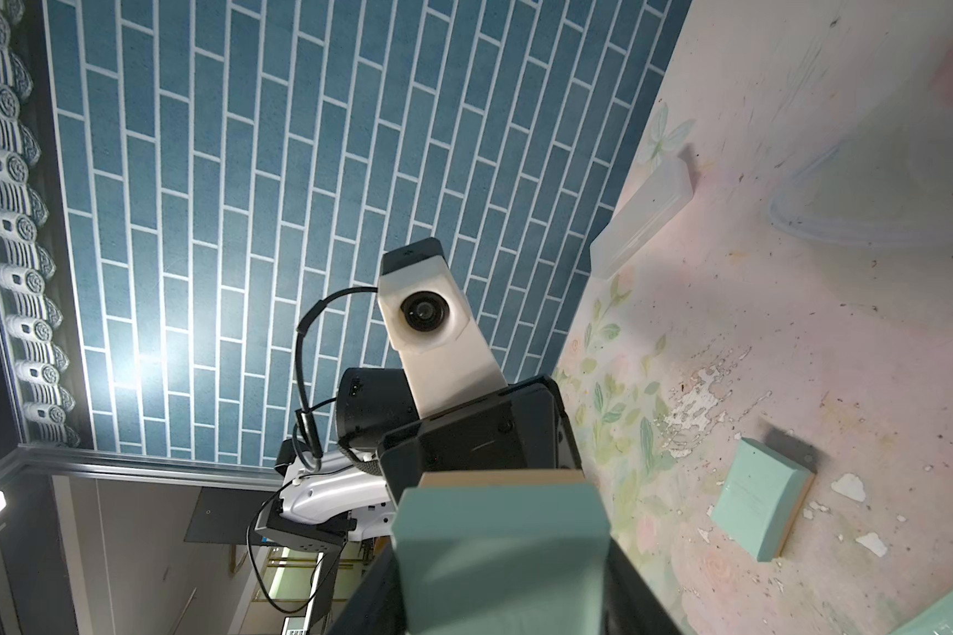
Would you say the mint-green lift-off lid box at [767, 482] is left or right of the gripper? Right.
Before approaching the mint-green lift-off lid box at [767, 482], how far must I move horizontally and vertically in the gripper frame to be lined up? Right 22.4 cm; down 14.4 cm.
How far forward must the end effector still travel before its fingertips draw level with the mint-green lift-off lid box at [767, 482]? 16.3 cm.
